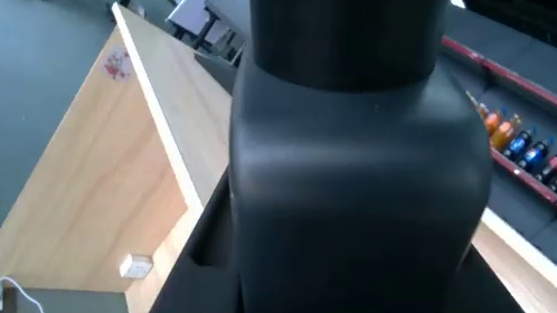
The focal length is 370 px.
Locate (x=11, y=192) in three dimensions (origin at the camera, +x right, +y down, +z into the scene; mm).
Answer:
(-1071, 147, 1503)

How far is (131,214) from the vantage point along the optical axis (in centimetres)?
127.5

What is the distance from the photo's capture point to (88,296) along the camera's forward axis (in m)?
1.377

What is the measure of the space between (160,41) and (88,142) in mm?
418

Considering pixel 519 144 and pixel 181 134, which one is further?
pixel 519 144

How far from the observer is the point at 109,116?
41.35 inches

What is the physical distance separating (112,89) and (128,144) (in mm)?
184

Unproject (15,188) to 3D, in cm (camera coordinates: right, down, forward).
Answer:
(-108.1, 13.2, 153.7)

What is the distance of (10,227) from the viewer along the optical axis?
1.134 m

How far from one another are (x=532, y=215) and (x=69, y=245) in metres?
2.175

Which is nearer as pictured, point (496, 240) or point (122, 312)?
point (496, 240)

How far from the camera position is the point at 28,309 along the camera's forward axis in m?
1.216

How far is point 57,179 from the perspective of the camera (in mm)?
1102

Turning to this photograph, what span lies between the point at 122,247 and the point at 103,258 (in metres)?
0.078

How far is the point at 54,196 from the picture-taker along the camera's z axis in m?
1.128

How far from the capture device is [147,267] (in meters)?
1.410

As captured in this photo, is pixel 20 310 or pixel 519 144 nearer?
pixel 20 310

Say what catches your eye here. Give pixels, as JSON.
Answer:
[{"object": "black housing", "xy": [348, 181]}]
